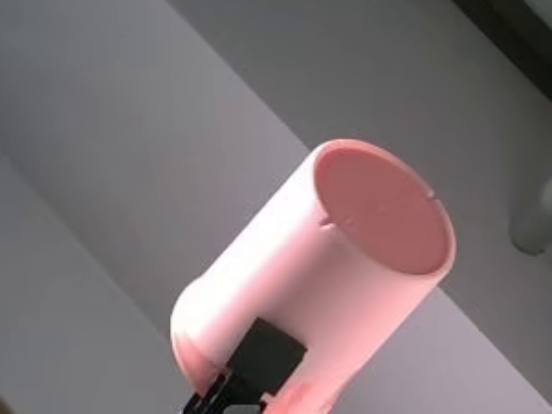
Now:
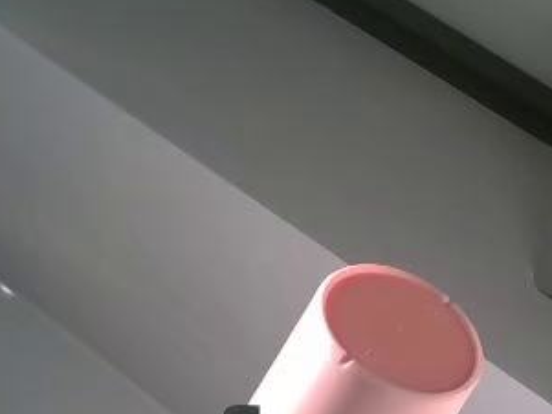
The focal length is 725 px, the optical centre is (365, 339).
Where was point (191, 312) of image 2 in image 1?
[162, 192]
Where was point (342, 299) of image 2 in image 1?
[332, 166]
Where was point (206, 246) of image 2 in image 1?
[190, 127]
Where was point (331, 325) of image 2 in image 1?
[318, 186]
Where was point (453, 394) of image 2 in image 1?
[422, 279]
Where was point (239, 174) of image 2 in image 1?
[238, 59]
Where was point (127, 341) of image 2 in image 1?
[90, 210]
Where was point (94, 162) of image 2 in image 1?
[89, 14]
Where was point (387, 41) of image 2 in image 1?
out of view
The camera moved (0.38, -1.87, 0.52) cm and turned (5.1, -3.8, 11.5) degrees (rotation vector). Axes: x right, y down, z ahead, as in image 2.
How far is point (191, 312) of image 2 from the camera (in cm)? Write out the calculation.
In image 1: (162, 192)
Lens distortion: small
With the camera's turn undone = (162, 192) rotated by (-5.1, 3.8, -11.5) degrees = (197, 297)
Disparity in y = 297 - 312 = -15 px
Pixels from centre = 297 - 339 = -42 px
Depth = (focal length × move down - pixels from centre × move ahead) / disparity = (725 × (-1.87) - (-42) × 0.52) / (-15) = (-1355.75 - (-21.84)) / (-15) = -1333.91 / (-15) = 88.9 cm
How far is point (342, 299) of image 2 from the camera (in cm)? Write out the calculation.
In image 1: (332, 166)
Lens distortion: small
With the camera's turn undone = (332, 166) rotated by (-5.1, 3.8, -11.5) degrees = (353, 238)
Disparity in y = 238 - 299 = -61 px
Pixels from centre = 238 - 339 = -101 px
Depth = (focal length × move down - pixels from centre × move ahead) / disparity = (725 × (-1.87) - (-101) × 0.52) / (-61) = (-1355.75 - (-52.52)) / (-61) = -1303.23 / (-61) = 21.4 cm
